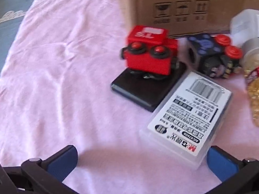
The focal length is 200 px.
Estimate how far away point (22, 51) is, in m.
0.233
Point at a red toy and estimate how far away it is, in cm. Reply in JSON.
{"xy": [149, 51], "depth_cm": 17.0}
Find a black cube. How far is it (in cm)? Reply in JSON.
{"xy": [213, 55], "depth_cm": 18.7}
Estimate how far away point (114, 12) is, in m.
0.286
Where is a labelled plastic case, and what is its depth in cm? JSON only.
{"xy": [188, 115], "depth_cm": 16.2}
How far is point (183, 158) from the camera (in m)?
0.148
